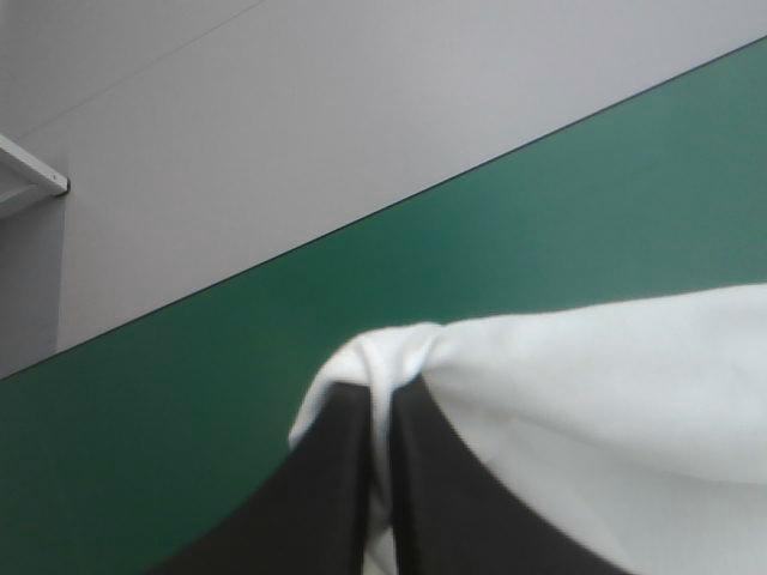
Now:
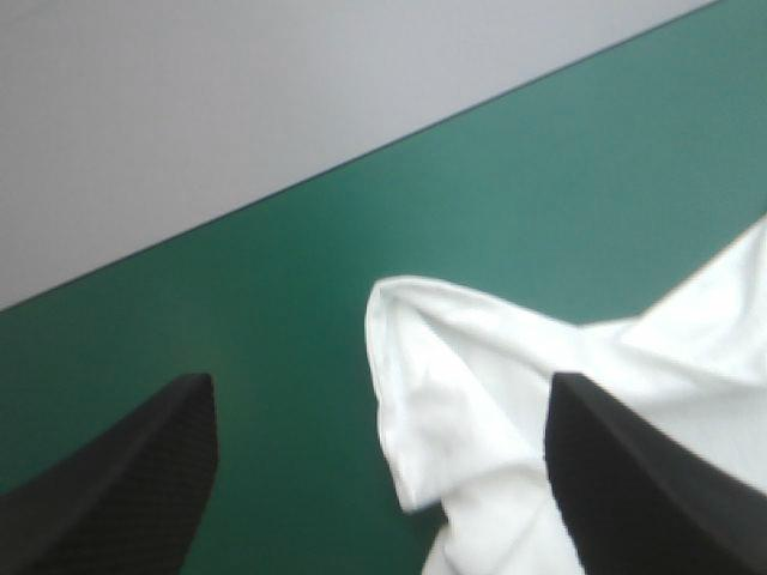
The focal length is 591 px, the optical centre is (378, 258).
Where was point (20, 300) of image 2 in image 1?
[120, 322]
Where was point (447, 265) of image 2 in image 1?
[505, 297]
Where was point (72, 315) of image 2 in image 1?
[162, 337]
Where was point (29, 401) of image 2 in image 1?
[121, 415]
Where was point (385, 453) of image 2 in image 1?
hidden
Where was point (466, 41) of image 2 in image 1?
[532, 77]
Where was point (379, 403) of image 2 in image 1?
hidden
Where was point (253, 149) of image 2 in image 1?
[325, 185]
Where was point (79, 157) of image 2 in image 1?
[176, 195]
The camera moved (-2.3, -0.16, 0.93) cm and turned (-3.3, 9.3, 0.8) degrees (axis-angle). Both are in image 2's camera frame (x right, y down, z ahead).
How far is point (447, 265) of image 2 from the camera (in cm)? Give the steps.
In image 1: (505, 297)
Lens distortion: small
Without the rotation = (505, 297) rotated by (3.3, -9.3, -0.8) degrees = (407, 261)
Parallax in x = 407 - 447 = -40 px
Pixels from centre = 407 - 378 = 29 px
Depth = (focal length · move right - pixels from centre · move ahead) / parallax = (591 · (-2.3) - 29 · 0.93) / (-40) = (-1359.3 - 26.97) / (-40) = -1386.27 / (-40) = 34.7 cm
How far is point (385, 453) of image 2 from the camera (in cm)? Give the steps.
In image 1: hidden, so can't triangulate
Depth ≈ 31.6 cm
